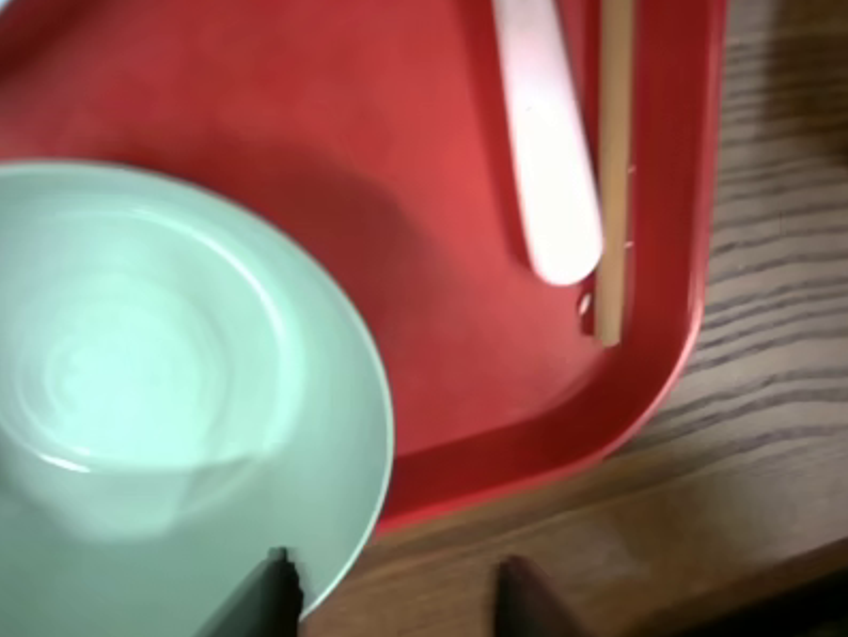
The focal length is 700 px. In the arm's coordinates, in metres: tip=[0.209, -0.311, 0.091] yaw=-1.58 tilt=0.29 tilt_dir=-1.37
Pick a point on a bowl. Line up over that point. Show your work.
Bowl: pixel (52, 405)
Going straight down, the gripper lands at: (294, 349)
Error right in the picture ≈ -0.060 m
Error up in the picture ≈ -0.013 m
Picture right, in the arm's axes = (cos(yaw), sin(yaw)) = (cos(-1.58), sin(-1.58)) = (-0.009, -1.000)
Picture up, in the arm's axes = (-sin(yaw), cos(yaw)) = (1.000, -0.009)
Move = error right × picture right + error up × picture up = -0.060 × (-0.009, -1.000) + (-0.013) × (1.000, -0.009) = (-0.012, 0.060) m
Goal = tip + move = (0.209, -0.311) + (-0.012, 0.060) = (0.197, -0.251) m
Length of the move = √((-0.012)² + 0.060²) = 0.061 m
Lined up already (within 0.02 m)? 0.061 ≥ 0.02, so no
